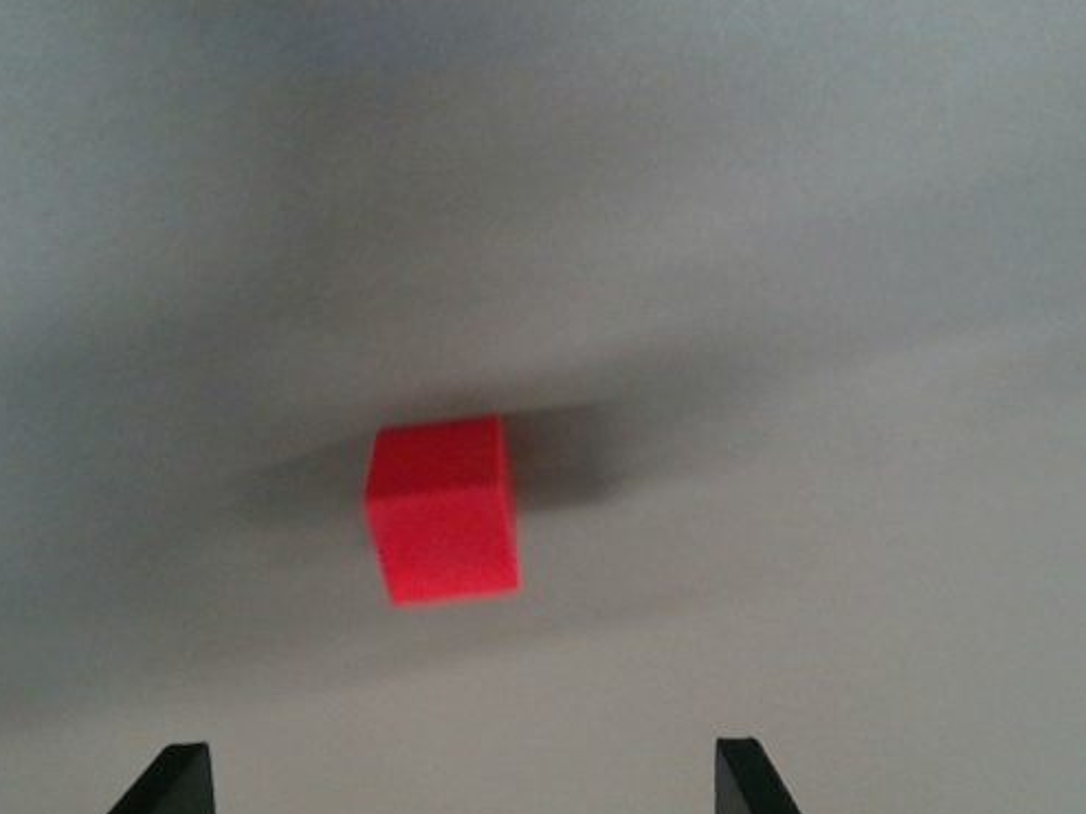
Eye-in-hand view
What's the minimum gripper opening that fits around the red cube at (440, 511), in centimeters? 3.6 cm
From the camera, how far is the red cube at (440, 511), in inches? 8.2 in
